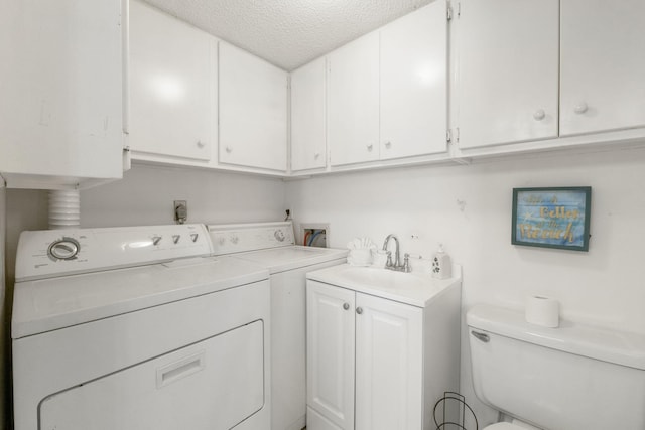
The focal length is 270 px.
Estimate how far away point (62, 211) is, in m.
1.296
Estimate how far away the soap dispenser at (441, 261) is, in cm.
156.7
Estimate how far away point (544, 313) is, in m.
1.195
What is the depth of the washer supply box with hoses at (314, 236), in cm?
231.4
